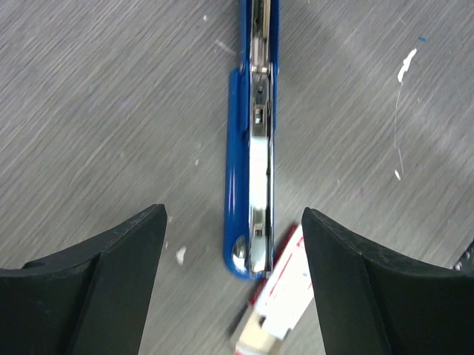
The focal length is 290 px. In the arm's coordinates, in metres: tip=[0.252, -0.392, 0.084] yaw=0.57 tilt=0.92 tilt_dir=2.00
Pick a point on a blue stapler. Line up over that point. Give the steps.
Blue stapler: pixel (249, 227)
Where the gripper would land: (217, 204)
Offset right in the picture ≈ 0.017 m
Offset up in the picture ≈ -0.014 m
Picture right, in the arm's axes = (cos(yaw), sin(yaw)) = (cos(0.57), sin(0.57)) = (0.842, 0.540)
Picture up, in the arm's axes = (-sin(yaw), cos(yaw)) = (-0.540, 0.842)
Move = offset right * picture right + offset up * picture up = 0.017 * (0.842, 0.540) + (-0.014) * (-0.540, 0.842) = (0.022, -0.003) m
Target = tip + move = (0.252, -0.392) + (0.022, -0.003) = (0.274, -0.395) m
Distance to move = sqrt(0.022^2 + (-0.003)^2) = 0.022 m
Lined up already (within 0.02 m)? 0.022 >= 0.02, so no
